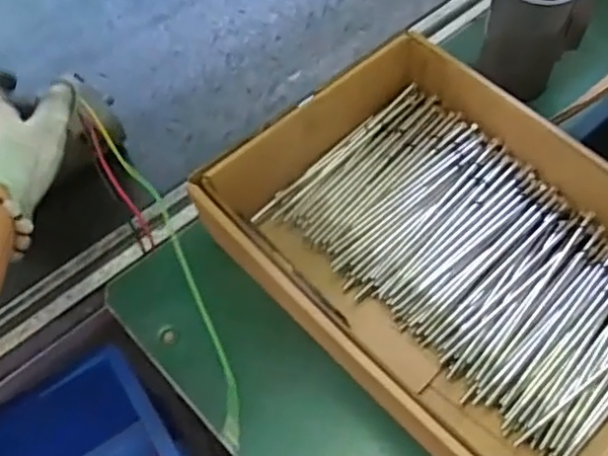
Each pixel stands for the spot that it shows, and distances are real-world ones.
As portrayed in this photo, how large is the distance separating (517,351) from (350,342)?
139 mm

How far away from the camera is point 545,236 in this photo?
0.53 meters

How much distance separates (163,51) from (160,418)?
0.41m

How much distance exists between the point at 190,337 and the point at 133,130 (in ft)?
0.84

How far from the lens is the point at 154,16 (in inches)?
31.14

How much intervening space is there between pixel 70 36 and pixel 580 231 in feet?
1.99

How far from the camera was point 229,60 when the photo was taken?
0.74 meters

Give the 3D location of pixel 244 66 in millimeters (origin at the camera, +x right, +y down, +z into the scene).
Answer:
(-65, -182, 733)

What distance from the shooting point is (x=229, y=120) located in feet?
2.26

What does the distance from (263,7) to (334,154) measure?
28.0 cm

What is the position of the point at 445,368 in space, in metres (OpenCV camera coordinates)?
(0.114, 0.113, 0.489)

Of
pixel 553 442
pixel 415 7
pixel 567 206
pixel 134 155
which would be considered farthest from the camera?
pixel 415 7

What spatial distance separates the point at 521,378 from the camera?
1.546 feet

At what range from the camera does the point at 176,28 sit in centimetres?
77.6

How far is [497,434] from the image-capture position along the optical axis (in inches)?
18.29

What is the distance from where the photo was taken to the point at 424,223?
54.6 centimetres

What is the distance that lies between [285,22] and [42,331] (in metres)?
0.43

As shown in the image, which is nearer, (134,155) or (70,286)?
(70,286)

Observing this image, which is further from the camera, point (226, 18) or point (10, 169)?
point (226, 18)

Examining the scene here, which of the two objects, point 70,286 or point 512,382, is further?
point 70,286

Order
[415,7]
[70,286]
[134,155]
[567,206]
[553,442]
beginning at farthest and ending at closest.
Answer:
[415,7]
[134,155]
[70,286]
[567,206]
[553,442]

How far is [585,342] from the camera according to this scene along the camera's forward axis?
475 millimetres

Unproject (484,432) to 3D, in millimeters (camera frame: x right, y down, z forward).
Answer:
(139, 159, 468)
